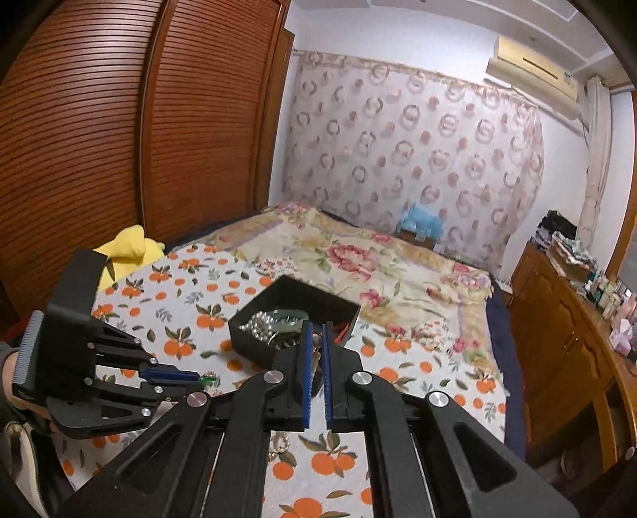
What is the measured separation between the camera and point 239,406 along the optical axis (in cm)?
6.3

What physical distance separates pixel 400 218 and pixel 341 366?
2138mm

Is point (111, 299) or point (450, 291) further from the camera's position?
point (450, 291)

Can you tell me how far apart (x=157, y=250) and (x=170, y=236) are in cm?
32.2

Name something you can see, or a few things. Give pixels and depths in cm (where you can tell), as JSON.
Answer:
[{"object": "yellow soft toy", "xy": [127, 247], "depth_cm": 57.2}, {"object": "wooden cabinet", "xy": [565, 351]}]

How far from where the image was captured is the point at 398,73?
147.5cm

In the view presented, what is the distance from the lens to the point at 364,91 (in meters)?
1.671

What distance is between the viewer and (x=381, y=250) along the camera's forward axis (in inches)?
51.67

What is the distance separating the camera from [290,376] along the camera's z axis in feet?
0.271

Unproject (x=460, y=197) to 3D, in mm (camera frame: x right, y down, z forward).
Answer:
(1180, -589, 1725)

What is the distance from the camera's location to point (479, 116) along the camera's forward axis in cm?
135.1

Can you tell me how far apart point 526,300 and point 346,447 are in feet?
6.306

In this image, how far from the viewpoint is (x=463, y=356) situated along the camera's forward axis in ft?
2.309

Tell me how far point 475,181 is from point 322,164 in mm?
1358

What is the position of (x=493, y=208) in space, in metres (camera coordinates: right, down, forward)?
(1.434, -0.493, 1.585)

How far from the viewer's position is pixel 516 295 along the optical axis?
1543mm

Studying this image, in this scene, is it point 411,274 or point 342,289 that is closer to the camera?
point 342,289

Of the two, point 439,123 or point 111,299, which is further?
point 439,123
